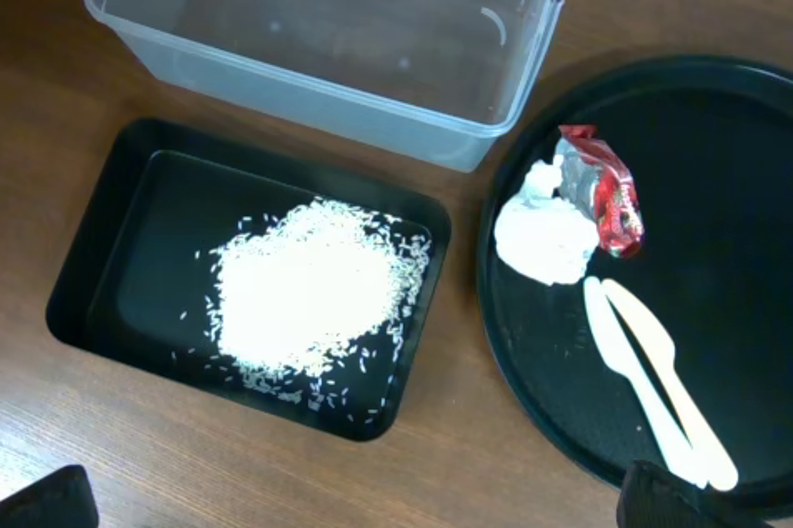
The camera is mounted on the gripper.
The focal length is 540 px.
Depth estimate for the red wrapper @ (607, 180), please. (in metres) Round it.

0.40 metres from the camera.

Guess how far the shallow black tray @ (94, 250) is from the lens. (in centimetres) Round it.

Looks like 42 centimetres.

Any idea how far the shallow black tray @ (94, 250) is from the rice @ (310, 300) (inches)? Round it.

About 7 inches.

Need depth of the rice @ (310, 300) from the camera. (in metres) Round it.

Its depth is about 0.43 metres.

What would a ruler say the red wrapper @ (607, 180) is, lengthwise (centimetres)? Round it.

I'd say 10 centimetres.

